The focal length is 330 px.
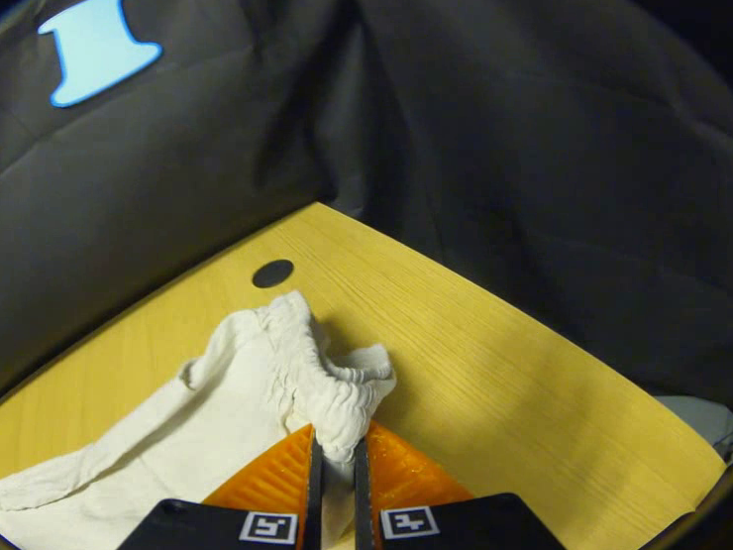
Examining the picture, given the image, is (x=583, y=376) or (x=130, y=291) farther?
(x=130, y=291)

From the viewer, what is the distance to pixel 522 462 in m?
0.153

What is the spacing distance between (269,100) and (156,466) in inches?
19.94

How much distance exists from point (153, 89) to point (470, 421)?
0.519m

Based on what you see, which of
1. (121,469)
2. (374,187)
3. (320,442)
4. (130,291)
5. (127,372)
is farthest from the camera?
(374,187)

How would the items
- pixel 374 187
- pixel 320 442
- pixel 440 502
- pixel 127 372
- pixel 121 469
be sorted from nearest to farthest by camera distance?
pixel 440 502
pixel 320 442
pixel 121 469
pixel 127 372
pixel 374 187

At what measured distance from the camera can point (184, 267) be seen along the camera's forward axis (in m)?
0.431

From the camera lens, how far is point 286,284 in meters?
0.360

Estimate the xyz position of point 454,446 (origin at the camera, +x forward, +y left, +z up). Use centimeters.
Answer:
(17.5, -6.1, -12.6)

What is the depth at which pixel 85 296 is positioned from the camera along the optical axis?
0.336m

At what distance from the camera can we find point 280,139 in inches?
16.42

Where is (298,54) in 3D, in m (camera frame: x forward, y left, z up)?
(0.365, 0.090, 0.387)

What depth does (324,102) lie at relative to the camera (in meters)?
0.434

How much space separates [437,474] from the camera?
88 millimetres

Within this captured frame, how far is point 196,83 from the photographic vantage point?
299 millimetres

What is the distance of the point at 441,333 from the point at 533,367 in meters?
0.087

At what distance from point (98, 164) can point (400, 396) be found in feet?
1.479

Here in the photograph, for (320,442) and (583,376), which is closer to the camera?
(320,442)

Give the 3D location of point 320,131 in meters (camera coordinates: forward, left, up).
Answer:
(0.452, 0.067, 0.259)

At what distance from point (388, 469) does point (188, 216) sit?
1.409ft

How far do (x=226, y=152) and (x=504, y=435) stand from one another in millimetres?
467

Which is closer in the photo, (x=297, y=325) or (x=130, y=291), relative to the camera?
(x=297, y=325)

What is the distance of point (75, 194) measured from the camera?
266 mm
